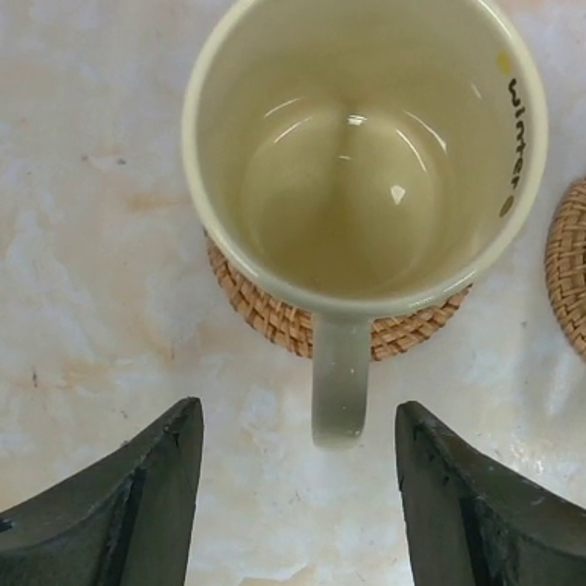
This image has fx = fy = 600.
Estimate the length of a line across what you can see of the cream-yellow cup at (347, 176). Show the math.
True span ≈ 7.7 cm
Edges: (198, 59), (474, 277)
Span in pixels = √((474 - 198)² + (277 - 59)²) = 352 px
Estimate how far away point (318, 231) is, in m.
0.21
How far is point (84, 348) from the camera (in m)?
0.23
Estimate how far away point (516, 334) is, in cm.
23.0
